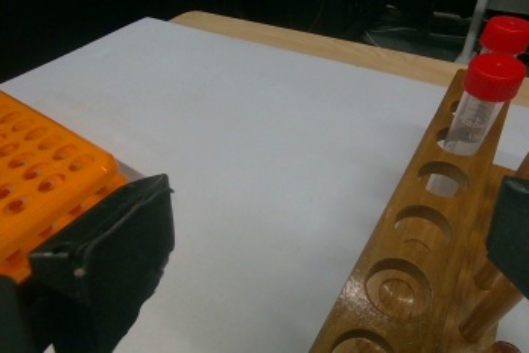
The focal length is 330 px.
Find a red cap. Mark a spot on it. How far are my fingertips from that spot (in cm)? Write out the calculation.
Where the fingertips would meet: pixel (322, 189), depth ~ 11.2 cm
Red cap: pixel (496, 70), depth ~ 12.9 cm
Ahead = object depth - fingertip depth = 12.9 - 11.2 = 1.7 cm
Right of the fingertips ~ 7.0 cm
Down from the fingertips ~ -4.6 cm
Total distance = sqrt(ahead**2 + right**2 + down**2) = sqrt(1.7**2 + 7.0**2 + (-4.6)**2) = 8.5 cm
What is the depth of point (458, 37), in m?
1.779
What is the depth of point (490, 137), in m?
0.169
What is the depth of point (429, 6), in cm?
149.2
